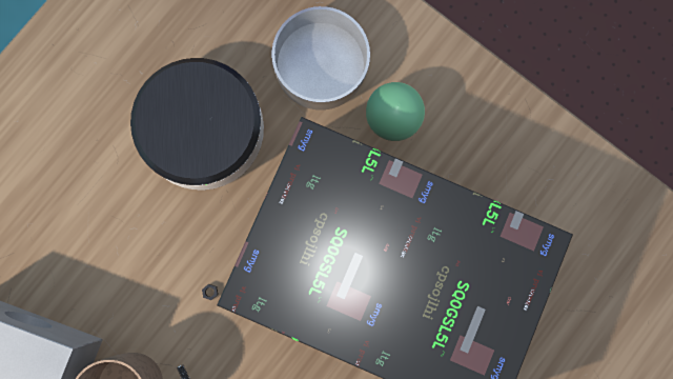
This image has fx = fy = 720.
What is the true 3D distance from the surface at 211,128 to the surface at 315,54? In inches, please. 3.8in.
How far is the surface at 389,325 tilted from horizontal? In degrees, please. 0 degrees.
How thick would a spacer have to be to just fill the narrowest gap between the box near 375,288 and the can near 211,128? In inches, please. 0.9in.
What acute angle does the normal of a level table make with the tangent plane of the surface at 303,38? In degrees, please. 90 degrees.
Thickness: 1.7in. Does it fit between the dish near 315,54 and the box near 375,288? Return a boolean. False
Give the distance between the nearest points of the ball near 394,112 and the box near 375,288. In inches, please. 0.8in.
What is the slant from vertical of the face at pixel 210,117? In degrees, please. 90 degrees.
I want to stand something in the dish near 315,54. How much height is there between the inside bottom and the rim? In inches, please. 1.0in.
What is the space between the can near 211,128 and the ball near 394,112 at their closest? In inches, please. 2.8in.
